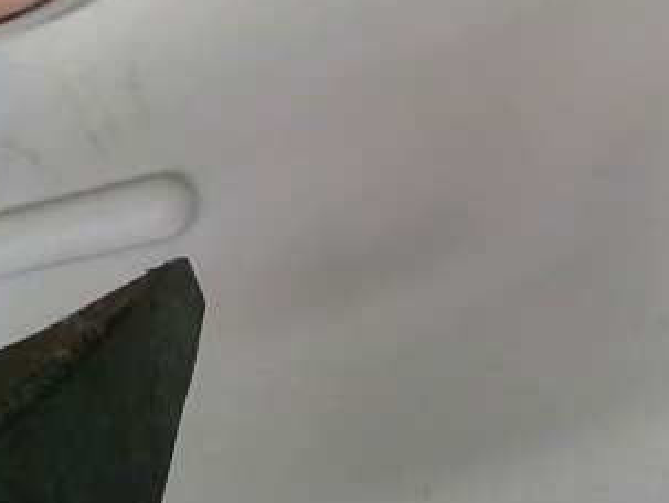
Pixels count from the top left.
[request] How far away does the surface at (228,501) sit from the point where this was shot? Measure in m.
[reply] 0.306 meters
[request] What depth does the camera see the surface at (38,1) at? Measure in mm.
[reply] 371 millimeters
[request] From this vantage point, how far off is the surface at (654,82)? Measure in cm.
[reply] 29.5 centimeters
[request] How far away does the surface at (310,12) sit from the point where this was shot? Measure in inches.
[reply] 14.3 inches
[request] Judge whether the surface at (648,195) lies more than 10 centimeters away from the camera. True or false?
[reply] true
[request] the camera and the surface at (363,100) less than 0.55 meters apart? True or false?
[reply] true
